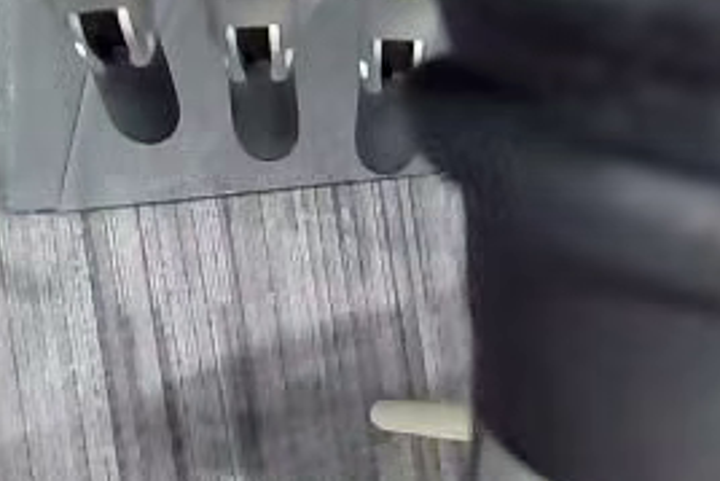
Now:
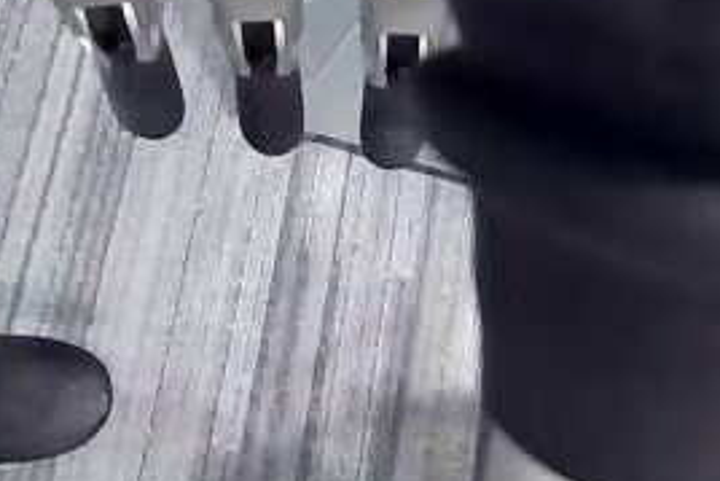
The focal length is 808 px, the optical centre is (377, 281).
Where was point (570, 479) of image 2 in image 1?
on the gripper
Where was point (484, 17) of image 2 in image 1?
on the gripper
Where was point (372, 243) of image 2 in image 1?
[181, 288]
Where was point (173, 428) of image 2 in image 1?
out of view
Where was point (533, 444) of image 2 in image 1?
on the gripper
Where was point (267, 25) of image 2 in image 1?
on the gripper
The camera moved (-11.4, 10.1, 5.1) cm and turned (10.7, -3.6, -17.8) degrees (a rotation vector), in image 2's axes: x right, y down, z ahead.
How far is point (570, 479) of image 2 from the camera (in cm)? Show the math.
Match in image 1: it moves with the camera, so can't triangulate
Depth ≈ 6.8 cm
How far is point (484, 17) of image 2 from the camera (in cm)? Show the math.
Match in image 1: it moves with the camera, so can't triangulate
Depth ≈ 5.5 cm
